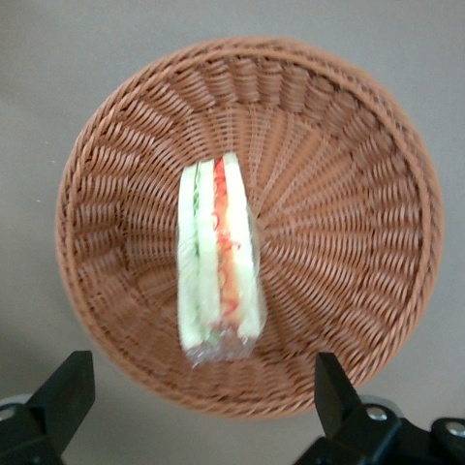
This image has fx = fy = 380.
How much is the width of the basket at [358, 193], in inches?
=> ~11.4 inches
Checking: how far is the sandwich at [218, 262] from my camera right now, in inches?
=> ~8.9 inches
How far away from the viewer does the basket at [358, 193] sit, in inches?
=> ~12.4 inches
